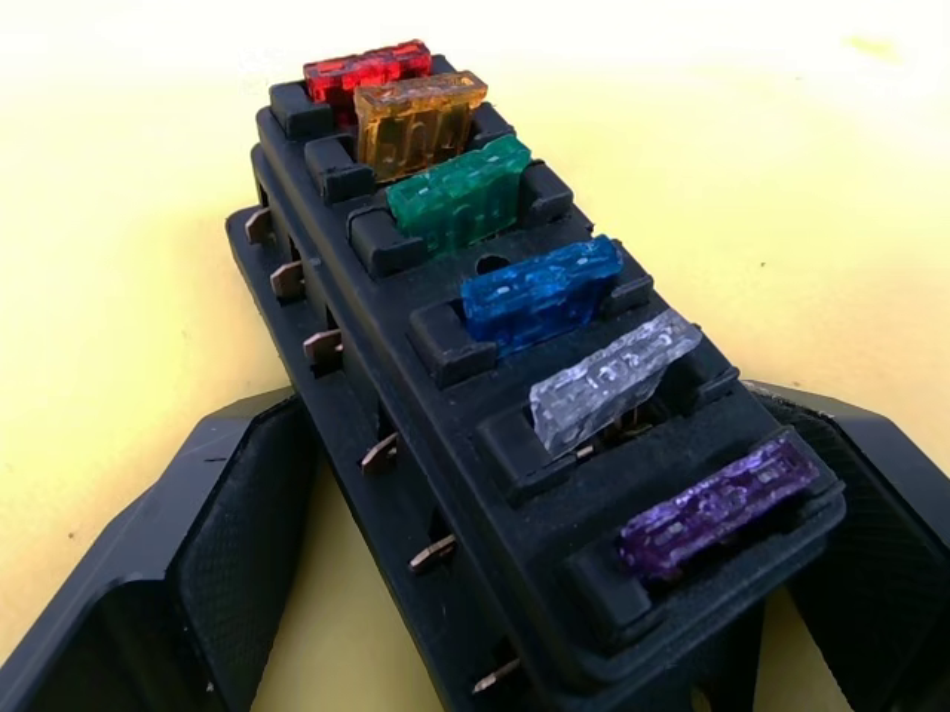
Prompt: Where along the depth axis is the orange fuse at (413, 119), counting from the camera?
(a) 96 millimeters (b) 54 millimeters (c) 172 millimeters (d) 30 millimeters
Response: a

Prompt: Grasp planning: width of the teal fuse at (456, 203)? Answer in millimetres.
Response: 13 millimeters.

Prompt: How much is the distance from the teal fuse at (456, 203) to the orange fuse at (413, 119)?
(a) 2 millimeters (b) 10 millimeters (c) 5 millimeters (d) 21 millimeters
Response: d

